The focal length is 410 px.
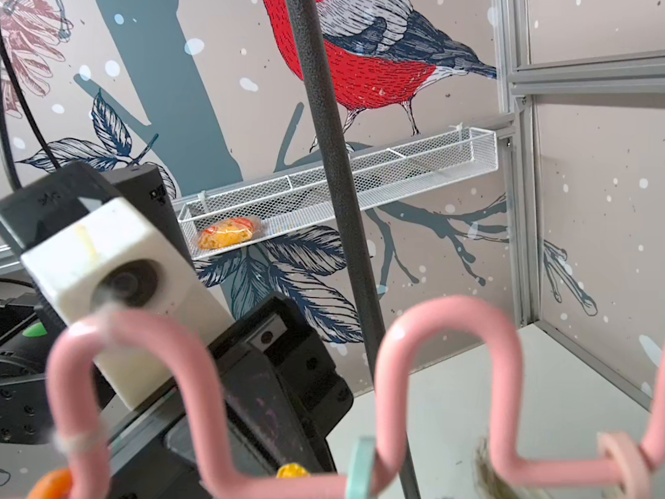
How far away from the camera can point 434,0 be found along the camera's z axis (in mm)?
630

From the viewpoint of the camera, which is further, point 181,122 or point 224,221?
point 181,122

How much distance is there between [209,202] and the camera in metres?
0.61

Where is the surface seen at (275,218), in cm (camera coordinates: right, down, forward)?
(-7.3, -3.7, 58.6)

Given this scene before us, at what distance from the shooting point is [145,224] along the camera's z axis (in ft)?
0.42

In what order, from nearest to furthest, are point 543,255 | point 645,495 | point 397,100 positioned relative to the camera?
1. point 645,495
2. point 397,100
3. point 543,255

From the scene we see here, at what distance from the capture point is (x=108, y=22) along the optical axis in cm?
57.5

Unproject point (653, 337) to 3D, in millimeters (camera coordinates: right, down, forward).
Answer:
(468, 119, 539)

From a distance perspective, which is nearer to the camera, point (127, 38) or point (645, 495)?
point (645, 495)

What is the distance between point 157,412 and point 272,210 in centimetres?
43.4

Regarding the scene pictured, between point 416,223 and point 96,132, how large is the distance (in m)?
0.48

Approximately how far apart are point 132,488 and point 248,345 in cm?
6.3

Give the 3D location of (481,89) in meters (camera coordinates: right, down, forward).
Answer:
(0.251, -0.245, 0.678)

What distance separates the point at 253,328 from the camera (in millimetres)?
197

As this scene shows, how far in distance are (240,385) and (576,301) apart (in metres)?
0.70

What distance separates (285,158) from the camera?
657 mm

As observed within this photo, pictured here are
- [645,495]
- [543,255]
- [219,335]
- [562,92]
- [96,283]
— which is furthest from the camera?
[543,255]

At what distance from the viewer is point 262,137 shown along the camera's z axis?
0.64 metres

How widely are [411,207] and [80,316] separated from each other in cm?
63.3

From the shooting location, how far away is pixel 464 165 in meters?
0.64

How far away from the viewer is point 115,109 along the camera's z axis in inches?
23.67

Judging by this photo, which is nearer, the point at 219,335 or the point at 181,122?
the point at 219,335

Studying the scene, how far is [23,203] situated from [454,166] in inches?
23.37
